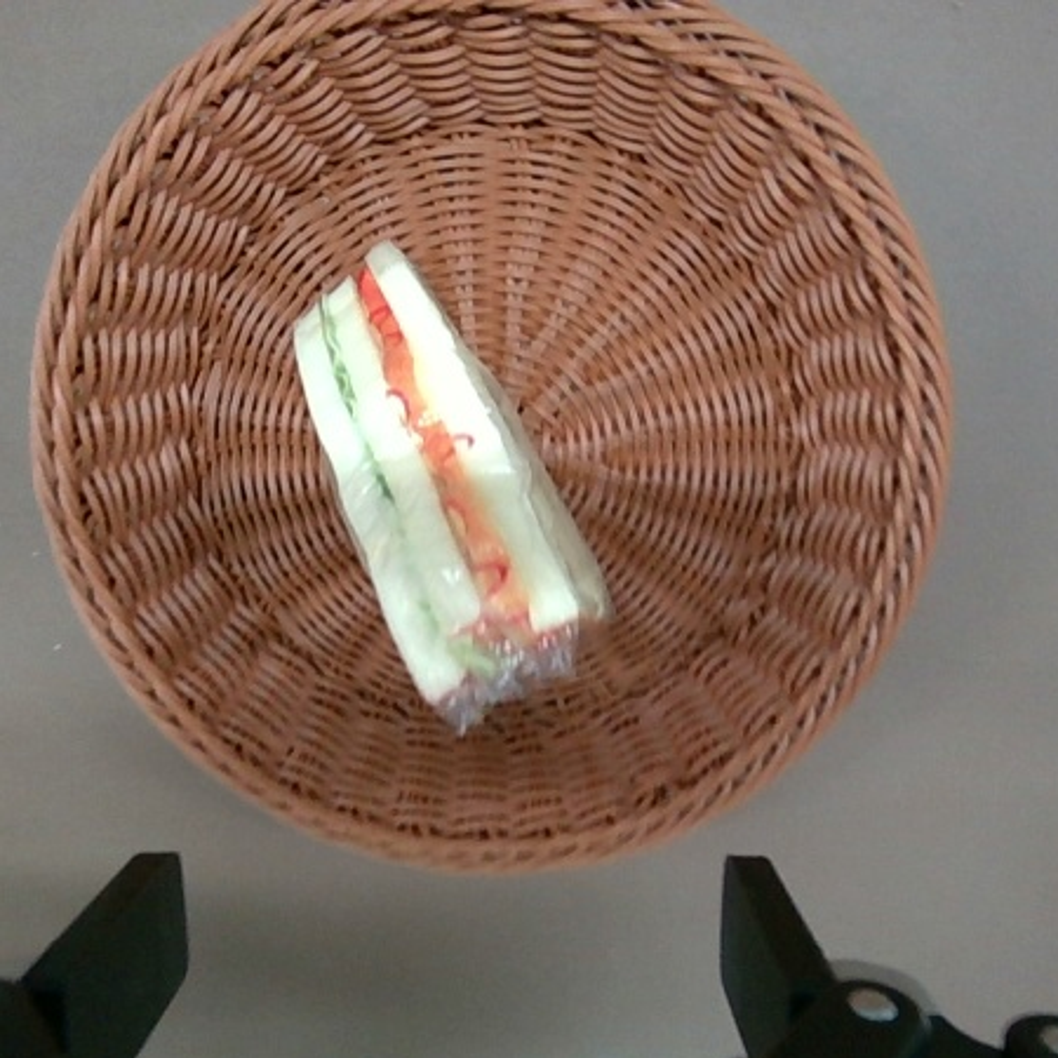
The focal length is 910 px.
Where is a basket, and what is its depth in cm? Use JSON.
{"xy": [755, 353], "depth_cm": 32.1}
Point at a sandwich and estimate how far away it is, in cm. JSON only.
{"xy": [447, 480], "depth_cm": 24.7}
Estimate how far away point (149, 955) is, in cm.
13.4
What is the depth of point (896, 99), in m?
0.313
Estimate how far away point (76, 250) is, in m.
0.274
